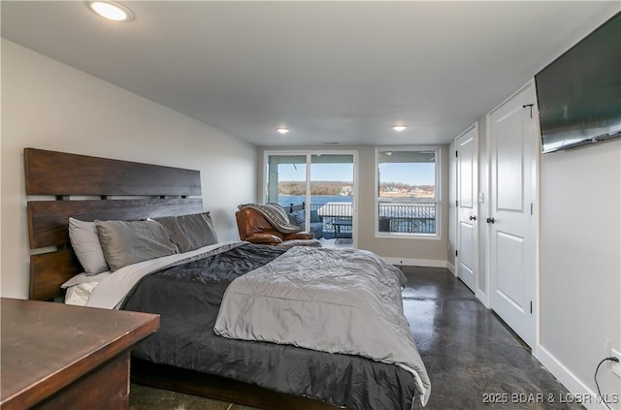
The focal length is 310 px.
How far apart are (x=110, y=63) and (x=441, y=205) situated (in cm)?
512

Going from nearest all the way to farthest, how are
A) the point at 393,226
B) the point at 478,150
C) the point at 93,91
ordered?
1. the point at 93,91
2. the point at 478,150
3. the point at 393,226

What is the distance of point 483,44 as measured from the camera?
1868mm

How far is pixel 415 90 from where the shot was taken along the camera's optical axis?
269 cm

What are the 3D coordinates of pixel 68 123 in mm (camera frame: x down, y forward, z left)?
(-597, 2238, 1774)

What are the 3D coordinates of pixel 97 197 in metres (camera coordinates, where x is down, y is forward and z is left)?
(-0.06, 2.45, 1.71)

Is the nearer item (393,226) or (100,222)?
(100,222)

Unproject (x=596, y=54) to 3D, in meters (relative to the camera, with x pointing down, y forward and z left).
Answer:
(-0.78, 1.59, -1.48)

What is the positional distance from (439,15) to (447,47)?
1.26 ft

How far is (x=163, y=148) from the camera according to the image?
3.22 m

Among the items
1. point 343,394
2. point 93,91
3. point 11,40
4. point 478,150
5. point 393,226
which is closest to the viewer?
point 343,394

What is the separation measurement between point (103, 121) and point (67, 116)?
300mm

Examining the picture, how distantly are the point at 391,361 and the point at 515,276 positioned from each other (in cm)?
190

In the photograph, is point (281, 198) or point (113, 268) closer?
point (113, 268)

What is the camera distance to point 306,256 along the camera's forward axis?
2650 mm

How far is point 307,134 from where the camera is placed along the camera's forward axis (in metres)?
4.62

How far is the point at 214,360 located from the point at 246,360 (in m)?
0.20

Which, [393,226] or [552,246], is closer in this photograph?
[552,246]

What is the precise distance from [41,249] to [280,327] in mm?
1708

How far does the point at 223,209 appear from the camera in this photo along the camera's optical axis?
4539 millimetres

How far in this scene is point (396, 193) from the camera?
18.5ft

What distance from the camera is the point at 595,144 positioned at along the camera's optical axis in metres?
1.75

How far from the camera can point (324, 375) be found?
161 cm
